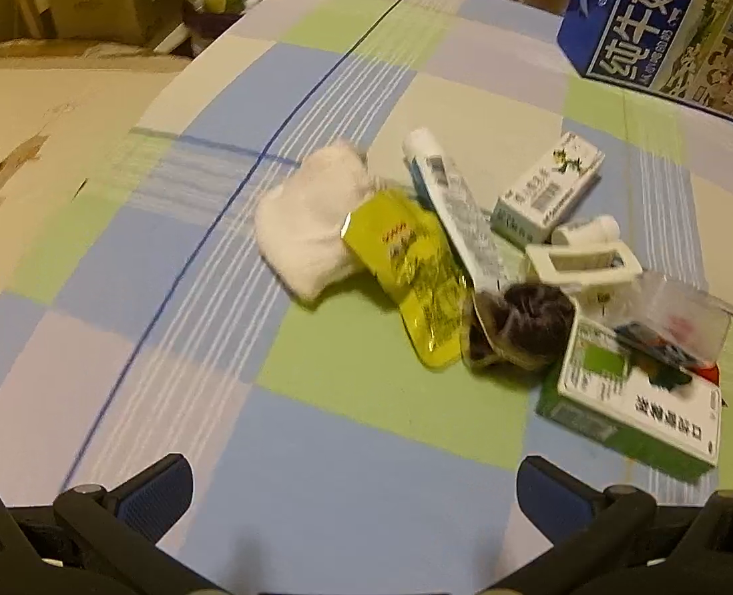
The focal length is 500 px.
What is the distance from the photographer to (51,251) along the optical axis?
0.296 meters

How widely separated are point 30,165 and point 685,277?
0.965 m

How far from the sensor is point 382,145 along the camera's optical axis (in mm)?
380

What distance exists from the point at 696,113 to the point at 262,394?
1.992 feet

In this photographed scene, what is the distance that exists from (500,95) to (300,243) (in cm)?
28.1

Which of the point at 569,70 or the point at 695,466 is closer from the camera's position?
the point at 695,466

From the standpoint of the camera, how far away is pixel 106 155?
354 millimetres

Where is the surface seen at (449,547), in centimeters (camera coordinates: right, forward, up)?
(4.1, 21.7, -12.0)

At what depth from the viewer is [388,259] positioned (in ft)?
0.904

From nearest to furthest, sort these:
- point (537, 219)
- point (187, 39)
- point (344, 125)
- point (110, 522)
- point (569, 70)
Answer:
point (110, 522) < point (537, 219) < point (344, 125) < point (569, 70) < point (187, 39)

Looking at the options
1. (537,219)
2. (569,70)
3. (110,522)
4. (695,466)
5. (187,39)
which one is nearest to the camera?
(110,522)

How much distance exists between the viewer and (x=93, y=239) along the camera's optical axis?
1.002ft

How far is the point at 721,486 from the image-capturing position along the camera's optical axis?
244 mm

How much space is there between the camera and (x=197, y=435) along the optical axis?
0.781ft

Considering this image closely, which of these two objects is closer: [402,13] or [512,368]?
[512,368]

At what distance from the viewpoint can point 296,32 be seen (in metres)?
0.476

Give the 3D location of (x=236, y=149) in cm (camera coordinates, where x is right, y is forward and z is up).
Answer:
(-9.9, 36.4, 11.5)

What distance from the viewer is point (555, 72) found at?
486 millimetres

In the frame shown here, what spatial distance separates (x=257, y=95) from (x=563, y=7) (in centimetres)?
136.3

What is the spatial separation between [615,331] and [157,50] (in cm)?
118.6

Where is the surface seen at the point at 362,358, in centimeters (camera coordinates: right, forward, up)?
(-0.2, 27.4, -3.3)

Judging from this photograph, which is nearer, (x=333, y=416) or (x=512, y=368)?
(x=333, y=416)

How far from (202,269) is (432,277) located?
0.141 m
